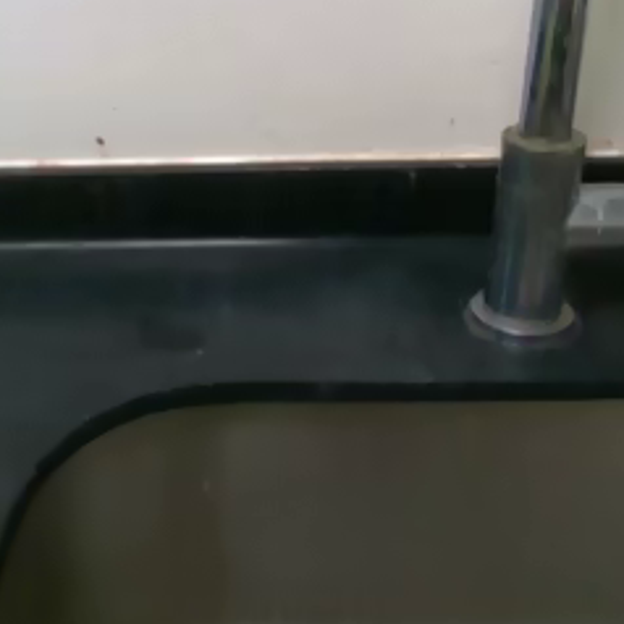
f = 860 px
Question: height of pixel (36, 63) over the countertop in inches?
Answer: 4.0

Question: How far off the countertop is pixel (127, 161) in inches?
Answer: 1.8

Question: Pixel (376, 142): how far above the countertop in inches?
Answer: 2.0

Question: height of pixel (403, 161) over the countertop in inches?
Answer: 1.7

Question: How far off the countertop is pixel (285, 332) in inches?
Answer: 0.0

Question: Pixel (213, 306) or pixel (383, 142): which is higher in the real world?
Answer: pixel (383, 142)

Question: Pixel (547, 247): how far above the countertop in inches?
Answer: 1.8

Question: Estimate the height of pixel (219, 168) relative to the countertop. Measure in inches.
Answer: 1.7

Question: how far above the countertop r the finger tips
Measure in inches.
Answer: 6.4

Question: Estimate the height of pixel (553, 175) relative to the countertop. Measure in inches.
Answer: 3.1

